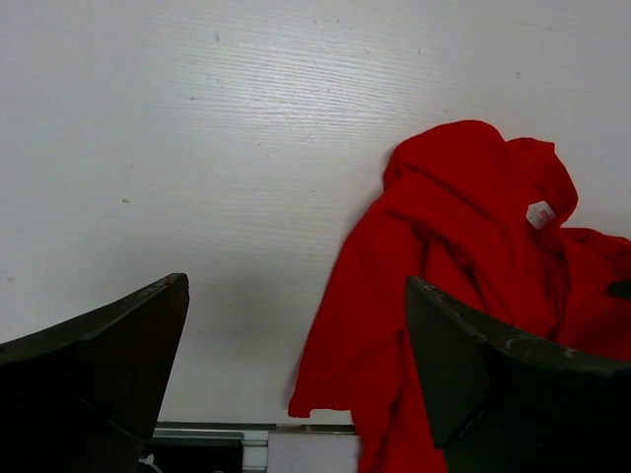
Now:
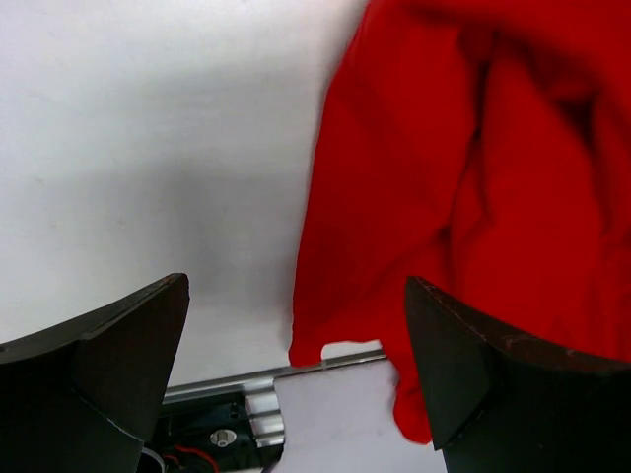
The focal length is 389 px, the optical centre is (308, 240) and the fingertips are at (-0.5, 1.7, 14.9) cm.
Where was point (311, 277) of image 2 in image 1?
[315, 349]
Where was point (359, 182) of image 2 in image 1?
[354, 294]
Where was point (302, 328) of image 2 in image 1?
[302, 386]
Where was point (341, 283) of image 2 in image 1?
[334, 358]
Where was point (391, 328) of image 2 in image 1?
[364, 402]
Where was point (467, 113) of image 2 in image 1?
[417, 265]
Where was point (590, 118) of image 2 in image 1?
[477, 278]
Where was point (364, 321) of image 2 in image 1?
[348, 391]
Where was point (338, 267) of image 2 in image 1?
[334, 345]
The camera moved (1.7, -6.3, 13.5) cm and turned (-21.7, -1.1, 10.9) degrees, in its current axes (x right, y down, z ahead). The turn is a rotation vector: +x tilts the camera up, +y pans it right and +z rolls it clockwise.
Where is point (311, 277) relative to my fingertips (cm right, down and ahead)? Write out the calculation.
Match in image 1: (315, 349)
Lens distortion: small
Corrected for the turn = (315, 349) rotated by (21.7, 1.1, -10.9) degrees = (328, 196)
Disparity in y = 196 - 277 = -81 px
Pixels from centre = 196 - 240 = -44 px
Depth = (focal length * move down - pixels from centre * move ahead) / disparity = (389 * (-6.3) - (-44) * 13.5) / (-81) = (-2450.7 - (-594)) / (-81) = -1856.7 / (-81) = 22.9 cm
Right of the camera = (x - centre x) * depth / focal length = (311 - 308) * 22.9 / 389 = 0.2 cm
Down from the camera = (y - centre y) * depth / focal length = (277 - 240) * 22.9 / 389 = 2.2 cm
Offset = (right, down, depth) - fingertips = (0.2, 2.2, 22.9) - (-0.5, 1.7, 14.9) = (0.7, 0.5, 8.0) cm
Would the fingertips close on that exact spot? no
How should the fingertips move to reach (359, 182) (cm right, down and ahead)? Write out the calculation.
Match in image 1: (354, 294)
Lens distortion: small
Corrected for the turn = (354, 294) rotated by (21.7, 1.1, -10.9) degrees = (358, 134)
Disparity in y = 134 - 182 = -48 px
Pixels from centre = 134 - 240 = -106 px
Depth = (focal length * move down - pixels from centre * move ahead) / disparity = (389 * (-6.3) - (-106) * 13.5) / (-48) = (-2450.7 - (-1431)) / (-48) = -1019.7 / (-48) = 21.2 cm
Right of the camera = (x - centre x) * depth / focal length = (359 - 308) * 21.2 / 389 = 2.8 cm
Down from the camera = (y - centre y) * depth / focal length = (182 - 240) * 21.2 / 389 = -3.2 cm
Offset = (right, down, depth) - fingertips = (2.8, -3.2, 21.2) - (-0.5, 1.7, 14.9) = (3.3, -4.9, 6.3) cm
Would the fingertips close on that exact spot? no
